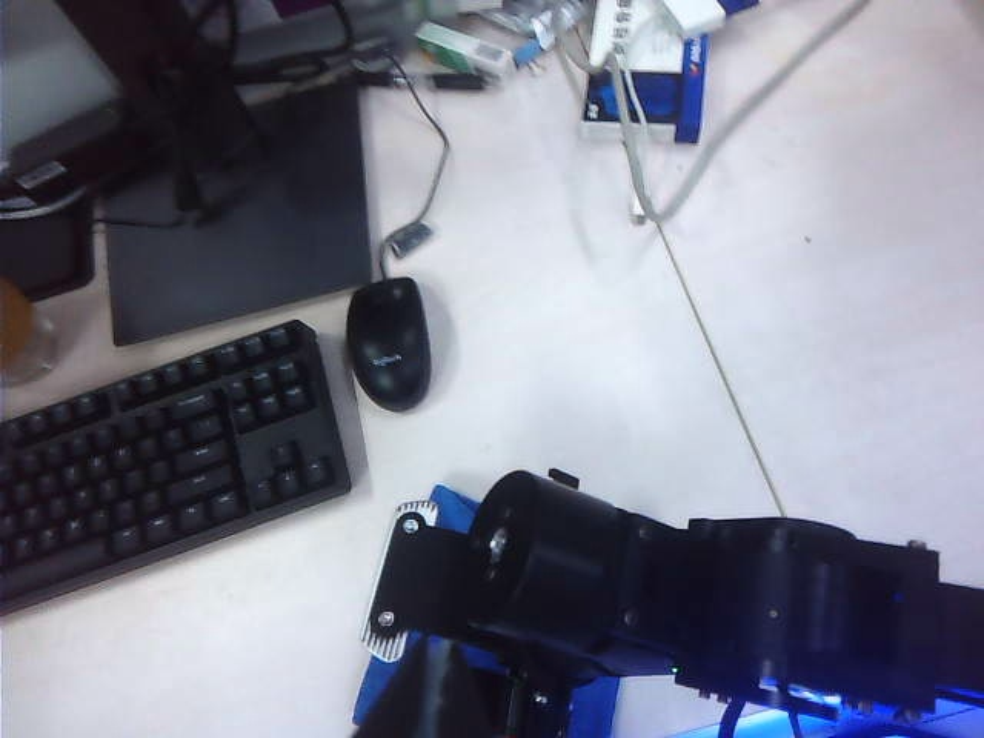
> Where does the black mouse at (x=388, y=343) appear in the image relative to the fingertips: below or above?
In the image, the black mouse at (x=388, y=343) is above the fingertips.
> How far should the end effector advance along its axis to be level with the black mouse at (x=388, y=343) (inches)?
15.4 in along the approach axis.
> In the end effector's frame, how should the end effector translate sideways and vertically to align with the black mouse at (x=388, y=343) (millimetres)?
To line the gripper up with the black mouse at (x=388, y=343) in its own frame, it should move 81 mm to the left and 151 mm down.
